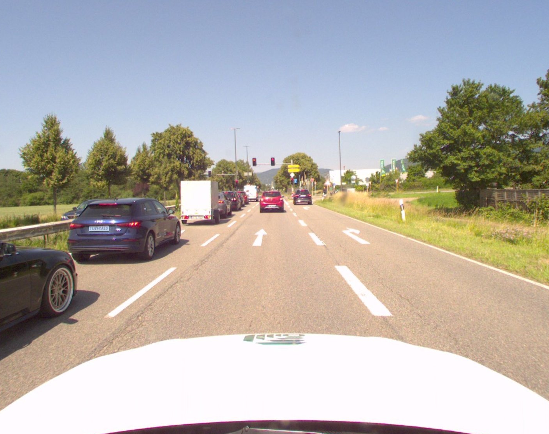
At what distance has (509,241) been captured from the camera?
1069cm

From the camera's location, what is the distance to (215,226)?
16.9 metres

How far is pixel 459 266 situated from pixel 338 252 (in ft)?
9.19

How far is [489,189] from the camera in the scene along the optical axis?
83.4ft

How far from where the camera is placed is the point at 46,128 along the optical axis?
116 ft

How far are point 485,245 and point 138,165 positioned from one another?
5653 centimetres

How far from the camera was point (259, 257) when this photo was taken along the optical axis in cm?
879

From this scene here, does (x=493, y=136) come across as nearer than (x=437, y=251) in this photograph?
No

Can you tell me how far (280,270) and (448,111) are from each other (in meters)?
23.6

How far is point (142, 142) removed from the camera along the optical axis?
59789 millimetres

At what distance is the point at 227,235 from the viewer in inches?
524

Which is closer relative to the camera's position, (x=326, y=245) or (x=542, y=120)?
(x=326, y=245)

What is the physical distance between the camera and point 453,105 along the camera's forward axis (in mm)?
25814

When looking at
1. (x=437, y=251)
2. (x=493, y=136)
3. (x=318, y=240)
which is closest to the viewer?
(x=437, y=251)

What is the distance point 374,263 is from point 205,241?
5.71 meters

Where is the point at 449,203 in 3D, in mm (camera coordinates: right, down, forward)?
(16422, -1242, 35703)

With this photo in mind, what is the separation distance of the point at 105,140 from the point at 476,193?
4314 cm

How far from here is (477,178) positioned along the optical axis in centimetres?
2443

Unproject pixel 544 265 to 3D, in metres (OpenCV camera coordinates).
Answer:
(5.05, 0.87, 7.22)

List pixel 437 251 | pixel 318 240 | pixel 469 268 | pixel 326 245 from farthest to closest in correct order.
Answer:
pixel 318 240
pixel 326 245
pixel 437 251
pixel 469 268

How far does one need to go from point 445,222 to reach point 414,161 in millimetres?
13789

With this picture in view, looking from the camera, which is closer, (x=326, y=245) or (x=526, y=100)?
(x=326, y=245)

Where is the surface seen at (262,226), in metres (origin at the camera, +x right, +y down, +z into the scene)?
(-0.53, 0.39, 16.31)
